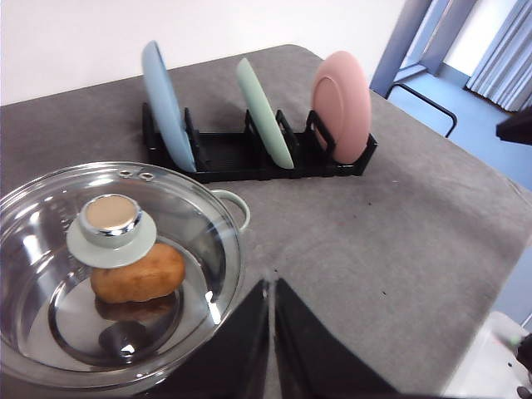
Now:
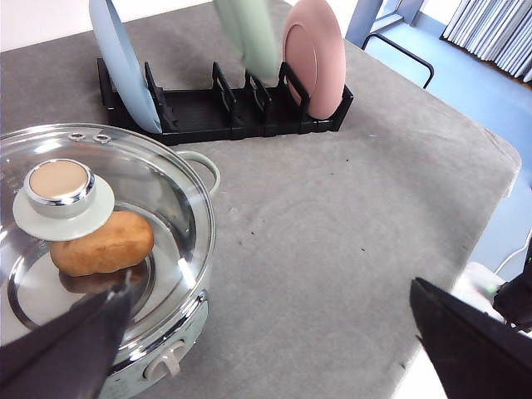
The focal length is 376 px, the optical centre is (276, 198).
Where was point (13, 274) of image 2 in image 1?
[54, 298]
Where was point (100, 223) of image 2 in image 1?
[142, 254]
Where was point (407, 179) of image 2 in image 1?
[429, 226]
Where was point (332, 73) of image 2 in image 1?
[357, 122]
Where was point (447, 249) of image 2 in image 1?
[470, 298]
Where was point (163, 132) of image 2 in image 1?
[197, 171]
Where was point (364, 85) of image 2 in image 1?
[387, 132]
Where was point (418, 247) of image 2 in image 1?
[440, 294]
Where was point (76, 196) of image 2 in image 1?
[125, 228]
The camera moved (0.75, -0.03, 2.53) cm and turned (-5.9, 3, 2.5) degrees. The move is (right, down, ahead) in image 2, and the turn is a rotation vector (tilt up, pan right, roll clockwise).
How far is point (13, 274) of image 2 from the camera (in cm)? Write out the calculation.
In image 1: (54, 298)
Lens distortion: small
Corrected for the turn = (54, 298) rotated by (5.9, -3, -2.5) degrees = (36, 270)
Shift in x = 36 − 13 = 23 px
Pixels from centre = 36 − 276 = -240 px
Depth = (focal length × move right − pixels from centre × move ahead) ÷ shift = (376 × 0.75 − (-240) × 2.53) ÷ 23 = (282 − (-607.2)) ÷ 23 = 889.2 ÷ 23 = 38.7 cm
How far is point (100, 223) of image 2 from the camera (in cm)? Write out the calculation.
In image 1: (142, 254)
Lens distortion: small
Corrected for the turn = (142, 254) rotated by (5.9, -3, -2.5) degrees = (123, 222)
Shift in x = 123 − 100 = 23 px
Pixels from centre = 123 − 276 = -153 px
Depth = (focal length × move right − pixels from centre × move ahead) ÷ shift = (376 × 0.75 − (-153) × 2.53) ÷ 23 = (282 − (-387.09)) ÷ 23 = 669.09 ÷ 23 = 29.1 cm
